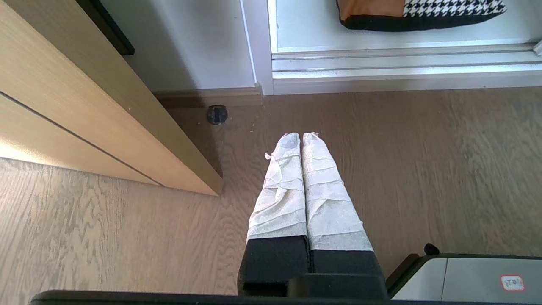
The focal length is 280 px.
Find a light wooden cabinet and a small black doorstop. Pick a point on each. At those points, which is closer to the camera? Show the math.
Light wooden cabinet: pixel (84, 115), depth ≈ 32.8 cm
Small black doorstop: pixel (217, 115), depth ≈ 82.0 cm
Compare the depths: 32.8 < 82.0
Closer to the camera: light wooden cabinet
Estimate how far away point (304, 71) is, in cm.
79.1
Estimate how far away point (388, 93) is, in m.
0.834
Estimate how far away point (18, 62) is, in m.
0.235
